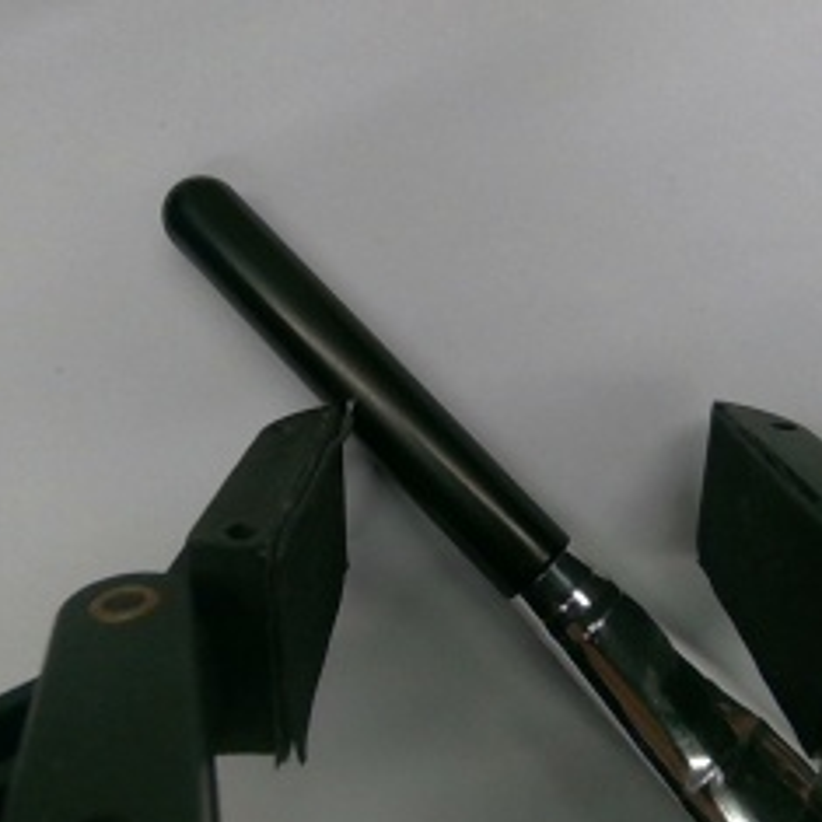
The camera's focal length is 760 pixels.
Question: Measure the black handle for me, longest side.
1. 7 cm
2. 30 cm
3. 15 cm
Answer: 1. 7 cm

